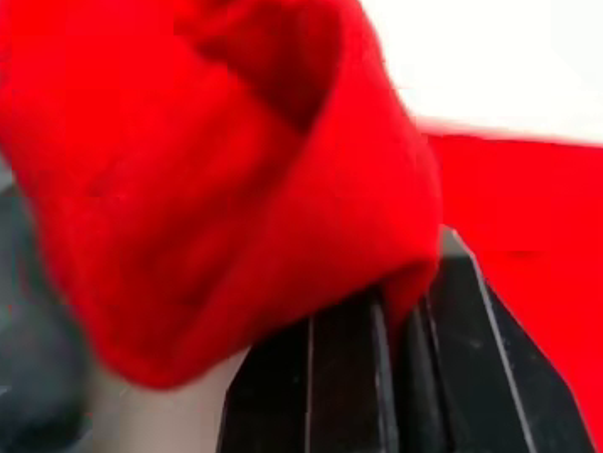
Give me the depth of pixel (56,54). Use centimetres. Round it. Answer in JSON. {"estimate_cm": 9}
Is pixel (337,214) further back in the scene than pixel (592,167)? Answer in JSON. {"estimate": false}
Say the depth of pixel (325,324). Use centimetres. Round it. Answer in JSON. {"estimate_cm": 7}
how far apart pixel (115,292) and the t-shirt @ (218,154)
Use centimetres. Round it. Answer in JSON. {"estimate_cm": 2}
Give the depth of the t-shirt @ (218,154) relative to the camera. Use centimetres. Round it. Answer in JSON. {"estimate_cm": 8}
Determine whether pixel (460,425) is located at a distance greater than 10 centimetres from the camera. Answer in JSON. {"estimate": false}
